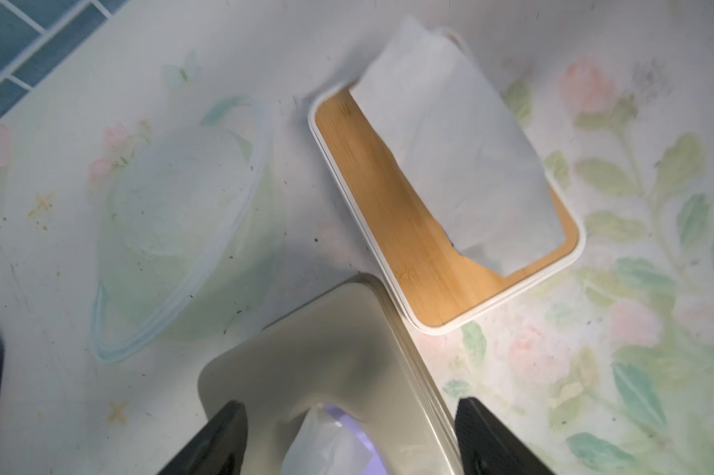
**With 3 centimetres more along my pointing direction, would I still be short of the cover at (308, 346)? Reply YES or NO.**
YES

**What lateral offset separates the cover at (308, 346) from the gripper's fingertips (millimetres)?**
I'd say 22 millimetres to the left.

